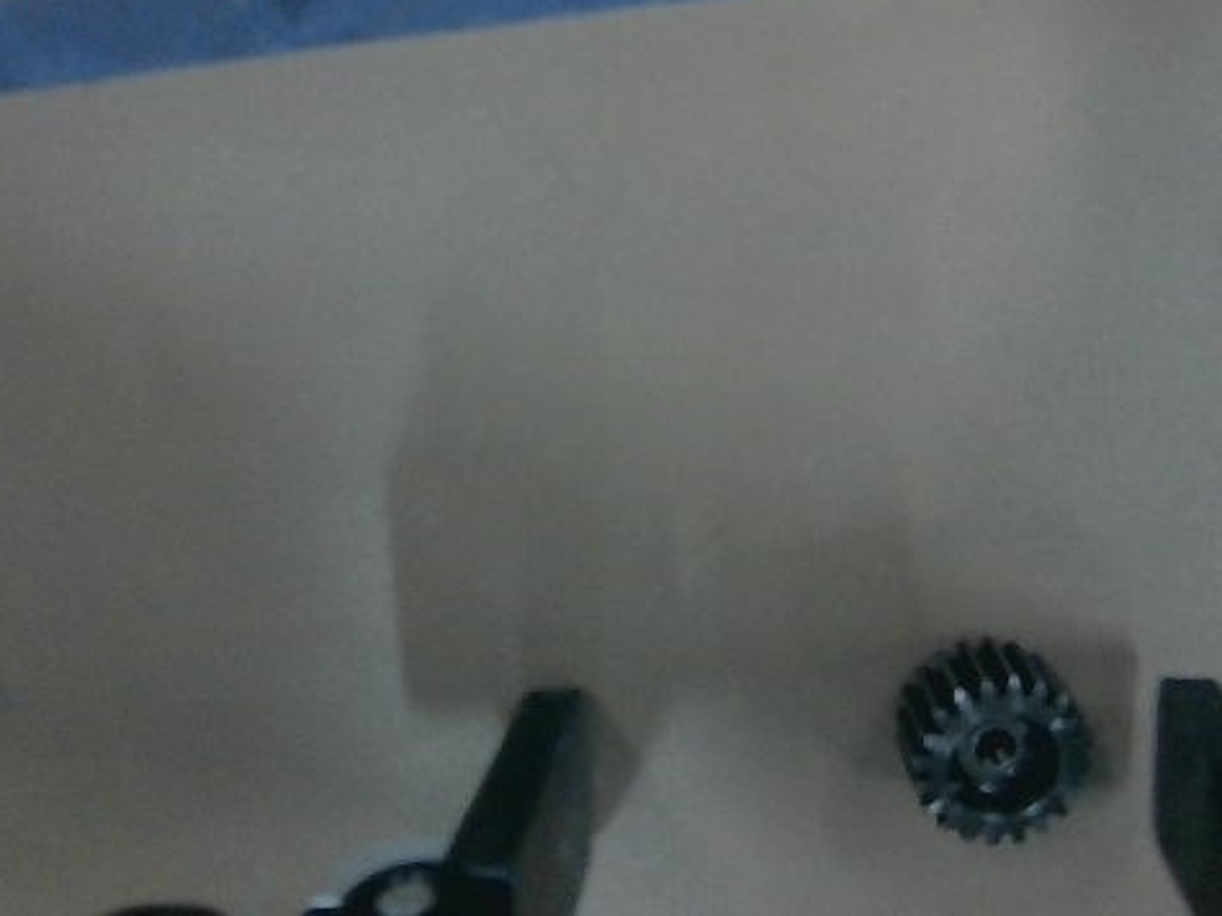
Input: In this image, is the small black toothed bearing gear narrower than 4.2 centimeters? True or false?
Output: True.
